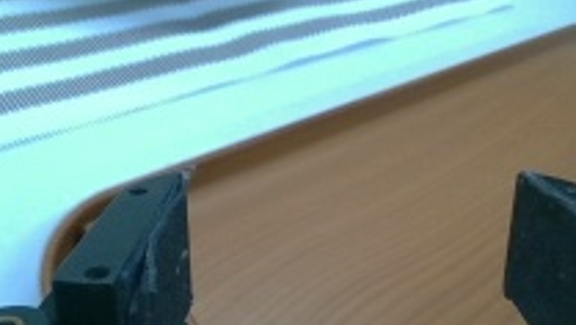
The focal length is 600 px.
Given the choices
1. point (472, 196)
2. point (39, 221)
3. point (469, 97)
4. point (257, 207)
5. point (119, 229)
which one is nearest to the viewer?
point (119, 229)

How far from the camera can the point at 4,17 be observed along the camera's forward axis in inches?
9.88

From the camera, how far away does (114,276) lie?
0.070 meters

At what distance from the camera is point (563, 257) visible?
3.53 inches

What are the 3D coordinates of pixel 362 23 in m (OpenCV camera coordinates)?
(0.041, -0.075, 0.334)

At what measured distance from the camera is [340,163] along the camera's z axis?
234mm

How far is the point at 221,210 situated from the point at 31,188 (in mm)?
61

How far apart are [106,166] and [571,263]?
6.26 inches

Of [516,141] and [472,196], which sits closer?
[472,196]

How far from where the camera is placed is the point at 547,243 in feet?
0.310

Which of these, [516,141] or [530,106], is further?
[530,106]

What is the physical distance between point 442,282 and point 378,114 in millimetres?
86

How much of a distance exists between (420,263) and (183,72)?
12.6cm

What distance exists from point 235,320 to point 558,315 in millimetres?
102

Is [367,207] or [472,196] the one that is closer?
[367,207]

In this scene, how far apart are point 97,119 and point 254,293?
0.302ft

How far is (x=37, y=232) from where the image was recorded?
0.179 m

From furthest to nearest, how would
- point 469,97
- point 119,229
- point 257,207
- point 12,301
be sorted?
point 469,97
point 257,207
point 12,301
point 119,229

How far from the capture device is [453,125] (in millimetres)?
277

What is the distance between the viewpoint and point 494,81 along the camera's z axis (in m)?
0.317

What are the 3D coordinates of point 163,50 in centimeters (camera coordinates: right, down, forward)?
(-5.4, -4.8, 26.4)

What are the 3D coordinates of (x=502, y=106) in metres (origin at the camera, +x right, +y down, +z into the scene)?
(0.108, -0.028, 0.302)

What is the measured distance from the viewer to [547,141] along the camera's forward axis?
0.949ft
